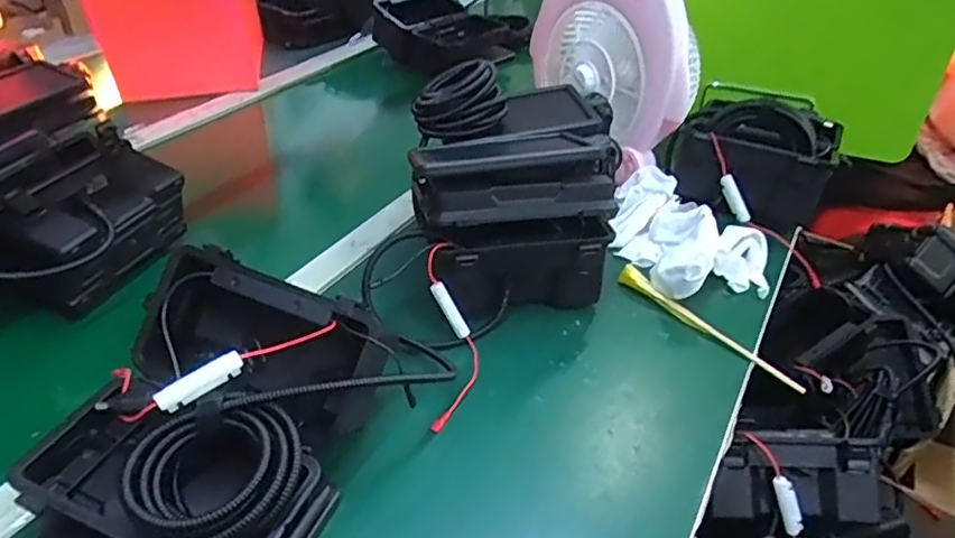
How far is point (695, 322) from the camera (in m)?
0.63
